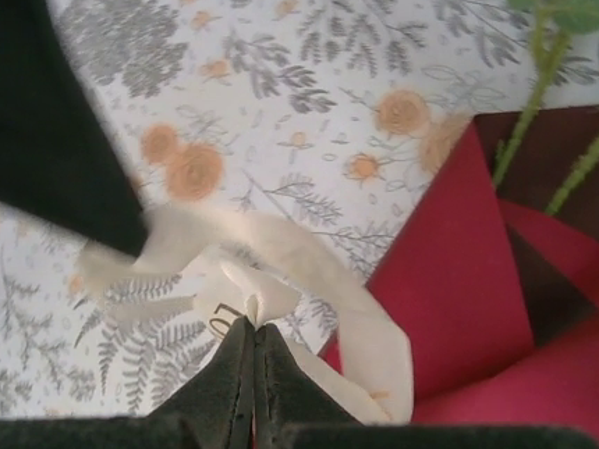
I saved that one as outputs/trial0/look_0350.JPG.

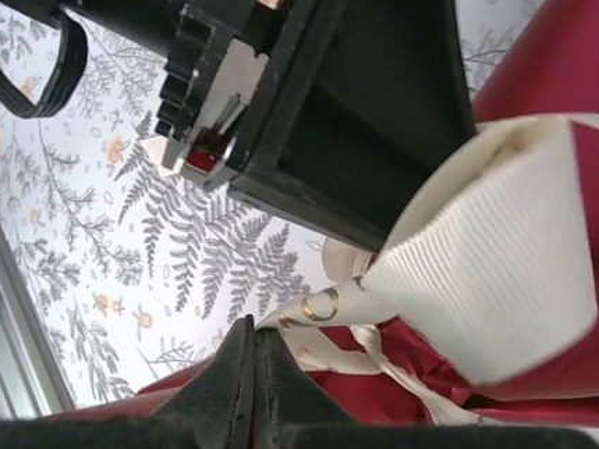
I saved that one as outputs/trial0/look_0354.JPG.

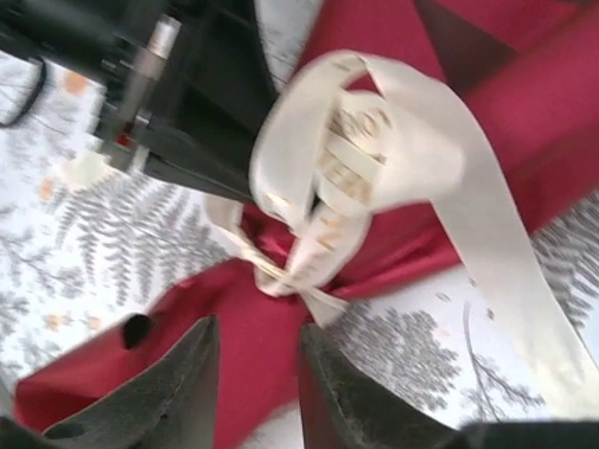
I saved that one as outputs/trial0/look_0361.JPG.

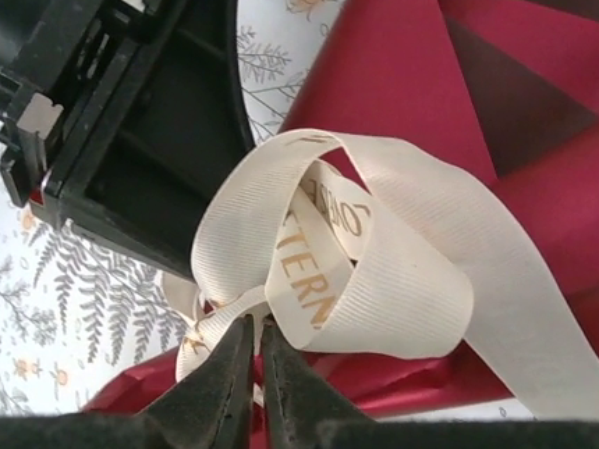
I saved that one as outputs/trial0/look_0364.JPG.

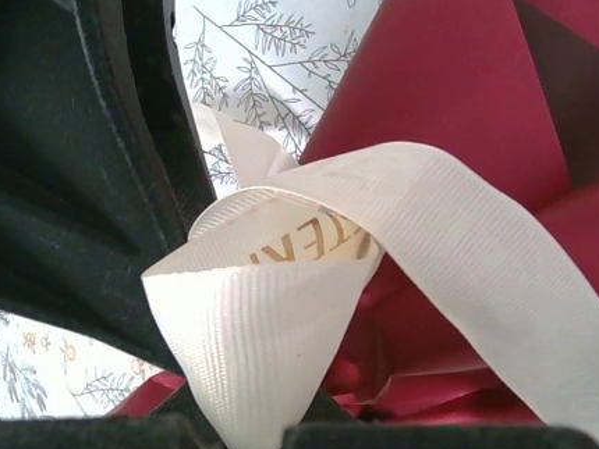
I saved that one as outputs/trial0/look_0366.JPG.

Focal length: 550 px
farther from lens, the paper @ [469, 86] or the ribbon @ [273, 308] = paper
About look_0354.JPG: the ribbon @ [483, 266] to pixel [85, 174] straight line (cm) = 30.3
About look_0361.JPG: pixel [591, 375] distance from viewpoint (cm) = 22.9
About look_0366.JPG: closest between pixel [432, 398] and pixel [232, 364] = pixel [232, 364]
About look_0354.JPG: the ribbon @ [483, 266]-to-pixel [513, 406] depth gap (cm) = 7.3
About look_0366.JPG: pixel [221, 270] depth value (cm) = 9.1
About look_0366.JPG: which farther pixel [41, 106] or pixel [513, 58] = pixel [513, 58]
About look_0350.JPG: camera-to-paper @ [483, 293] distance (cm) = 24.5
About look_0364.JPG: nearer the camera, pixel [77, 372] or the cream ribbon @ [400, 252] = cream ribbon @ [400, 252]
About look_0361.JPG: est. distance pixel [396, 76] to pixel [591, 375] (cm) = 14.9
